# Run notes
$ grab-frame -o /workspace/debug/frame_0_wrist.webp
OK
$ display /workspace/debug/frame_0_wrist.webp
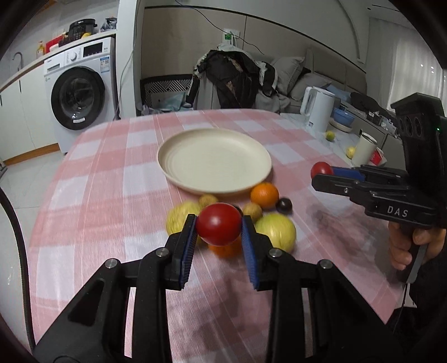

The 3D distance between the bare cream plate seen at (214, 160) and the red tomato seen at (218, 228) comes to 214 mm.
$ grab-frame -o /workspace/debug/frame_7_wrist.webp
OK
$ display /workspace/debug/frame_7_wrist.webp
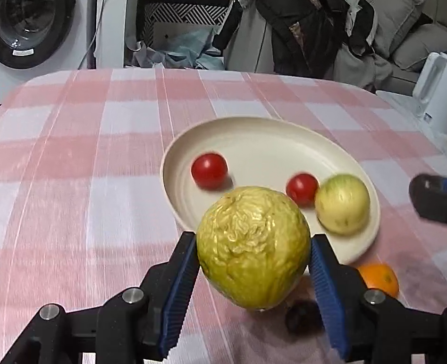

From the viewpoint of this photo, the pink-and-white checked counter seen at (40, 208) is 210 mm away.
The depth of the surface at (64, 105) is 331 mm.
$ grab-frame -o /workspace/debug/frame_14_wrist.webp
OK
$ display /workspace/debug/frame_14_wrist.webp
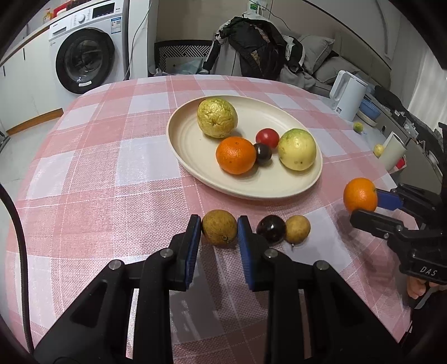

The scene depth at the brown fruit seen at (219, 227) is 115 mm.
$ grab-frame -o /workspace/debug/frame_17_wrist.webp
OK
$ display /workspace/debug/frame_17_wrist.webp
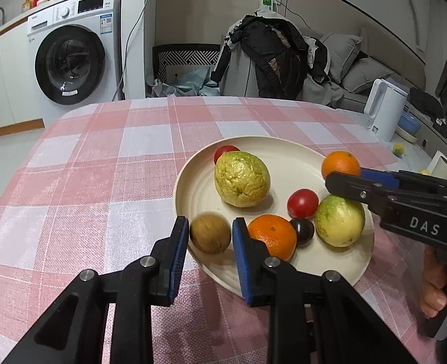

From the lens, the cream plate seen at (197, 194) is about 187 mm away.
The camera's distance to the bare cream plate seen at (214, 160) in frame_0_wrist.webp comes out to 308 mm.
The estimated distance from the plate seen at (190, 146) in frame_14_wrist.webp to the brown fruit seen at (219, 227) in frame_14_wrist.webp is 115 mm.
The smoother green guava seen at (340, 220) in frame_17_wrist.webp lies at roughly 142 mm from the camera.
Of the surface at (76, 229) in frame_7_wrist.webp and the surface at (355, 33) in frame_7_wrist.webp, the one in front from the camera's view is the surface at (76, 229) in frame_7_wrist.webp.
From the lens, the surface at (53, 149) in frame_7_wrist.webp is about 266 mm away.
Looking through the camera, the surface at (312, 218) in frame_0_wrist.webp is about 224 mm away.
